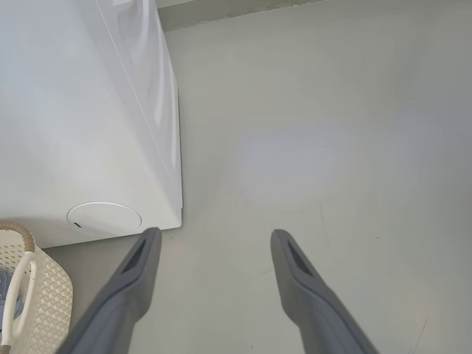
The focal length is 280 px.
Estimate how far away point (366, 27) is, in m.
0.682
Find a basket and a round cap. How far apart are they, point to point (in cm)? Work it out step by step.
Basket: pixel (55, 293), depth ≈ 36.8 cm
Round cap: pixel (105, 219), depth ≈ 40.1 cm
Gap in the image plane ≈ 11.2 cm
Depth gap = 40.1 - 36.8 = 3.3 cm
Total distance = √(gap in the image plane² + depth gap²) = √(11.2² + 3.3²) = 11.7 cm
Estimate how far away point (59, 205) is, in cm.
36.0
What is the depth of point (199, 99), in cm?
62.6
